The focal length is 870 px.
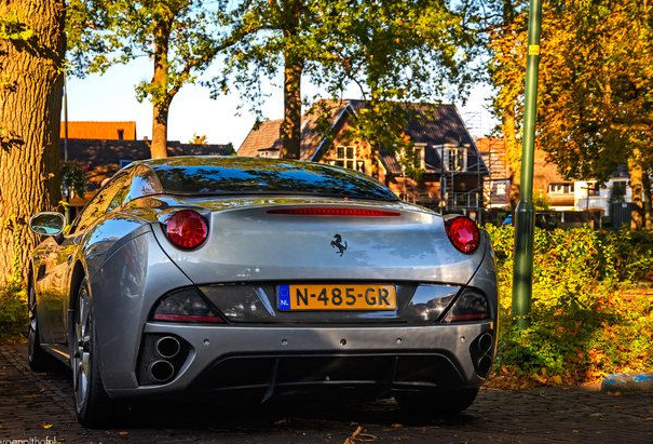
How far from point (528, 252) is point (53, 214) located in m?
3.80

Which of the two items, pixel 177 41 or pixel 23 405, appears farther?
pixel 177 41

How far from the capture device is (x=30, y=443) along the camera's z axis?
164 inches

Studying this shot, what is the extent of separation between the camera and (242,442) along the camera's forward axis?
4164 millimetres

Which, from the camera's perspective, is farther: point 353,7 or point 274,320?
point 353,7

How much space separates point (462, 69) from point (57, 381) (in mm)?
27861

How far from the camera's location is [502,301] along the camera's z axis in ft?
32.4

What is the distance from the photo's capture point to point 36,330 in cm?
662

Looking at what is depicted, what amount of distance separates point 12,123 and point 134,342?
6.50m

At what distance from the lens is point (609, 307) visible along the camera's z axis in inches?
319

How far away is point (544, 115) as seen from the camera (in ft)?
93.1

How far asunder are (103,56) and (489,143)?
4501 cm

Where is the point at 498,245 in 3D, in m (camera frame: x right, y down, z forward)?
(2.88, 0.40, 14.60)

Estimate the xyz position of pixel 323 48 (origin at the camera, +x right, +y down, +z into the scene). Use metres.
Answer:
(-0.09, -4.68, 23.39)

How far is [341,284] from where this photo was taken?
4.11 meters

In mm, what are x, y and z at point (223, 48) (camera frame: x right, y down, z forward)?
(-3135, -5313, 26587)

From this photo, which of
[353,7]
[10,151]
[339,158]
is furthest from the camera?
[339,158]

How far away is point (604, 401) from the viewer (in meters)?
5.82

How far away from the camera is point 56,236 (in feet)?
20.0

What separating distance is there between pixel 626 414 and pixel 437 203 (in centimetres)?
5740

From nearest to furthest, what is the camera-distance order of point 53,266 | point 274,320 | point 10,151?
point 274,320, point 53,266, point 10,151

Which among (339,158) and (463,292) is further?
(339,158)

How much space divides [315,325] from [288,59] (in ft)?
64.4
